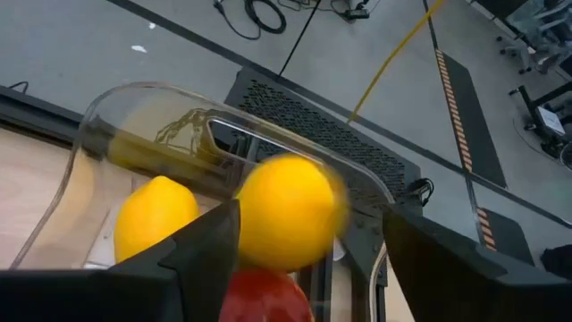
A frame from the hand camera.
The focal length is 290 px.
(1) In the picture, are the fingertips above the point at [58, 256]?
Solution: yes
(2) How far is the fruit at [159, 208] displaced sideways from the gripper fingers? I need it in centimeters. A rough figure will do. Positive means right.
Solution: -9
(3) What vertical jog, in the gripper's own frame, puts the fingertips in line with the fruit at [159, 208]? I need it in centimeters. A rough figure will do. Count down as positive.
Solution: 3
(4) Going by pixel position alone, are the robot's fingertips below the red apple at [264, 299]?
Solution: no
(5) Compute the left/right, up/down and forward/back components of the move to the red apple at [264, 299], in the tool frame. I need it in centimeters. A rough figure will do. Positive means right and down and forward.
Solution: (-2, 6, 1)
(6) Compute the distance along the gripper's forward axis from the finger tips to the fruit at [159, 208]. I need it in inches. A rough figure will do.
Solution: 2
